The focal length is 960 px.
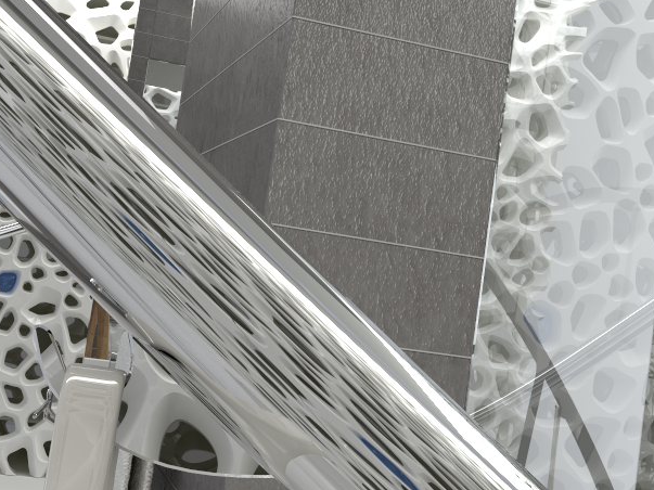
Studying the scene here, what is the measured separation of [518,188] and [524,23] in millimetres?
226

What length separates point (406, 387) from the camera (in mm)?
306

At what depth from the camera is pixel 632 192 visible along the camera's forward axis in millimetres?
1384

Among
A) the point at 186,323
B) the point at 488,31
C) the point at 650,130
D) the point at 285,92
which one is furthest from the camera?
the point at 650,130

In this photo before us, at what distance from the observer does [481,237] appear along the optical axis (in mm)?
1304

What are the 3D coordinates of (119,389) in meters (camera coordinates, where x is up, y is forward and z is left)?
(-0.05, 0.31, 0.07)

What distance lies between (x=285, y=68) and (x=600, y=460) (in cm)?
69

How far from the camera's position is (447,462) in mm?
301

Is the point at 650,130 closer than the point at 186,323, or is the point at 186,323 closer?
the point at 186,323

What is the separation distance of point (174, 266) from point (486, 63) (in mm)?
1080

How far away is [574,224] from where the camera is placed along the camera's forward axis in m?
1.35

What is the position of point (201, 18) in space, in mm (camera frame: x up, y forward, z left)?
(448, 1879, 249)

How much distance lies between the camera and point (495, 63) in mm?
1312

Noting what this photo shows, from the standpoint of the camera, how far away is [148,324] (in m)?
0.30

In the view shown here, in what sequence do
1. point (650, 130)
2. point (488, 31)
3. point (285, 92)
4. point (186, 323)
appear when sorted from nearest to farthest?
point (186, 323), point (285, 92), point (488, 31), point (650, 130)

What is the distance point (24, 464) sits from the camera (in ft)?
19.3

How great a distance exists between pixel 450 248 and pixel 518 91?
238 mm

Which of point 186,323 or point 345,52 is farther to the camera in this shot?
point 345,52

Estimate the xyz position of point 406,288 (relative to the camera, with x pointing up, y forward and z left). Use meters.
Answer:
(-0.06, 1.27, -0.10)

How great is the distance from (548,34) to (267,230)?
1.12 meters

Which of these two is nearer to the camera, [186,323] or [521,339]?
[186,323]

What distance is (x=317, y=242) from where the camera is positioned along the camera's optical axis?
1229 millimetres

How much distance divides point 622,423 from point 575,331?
0.15 meters
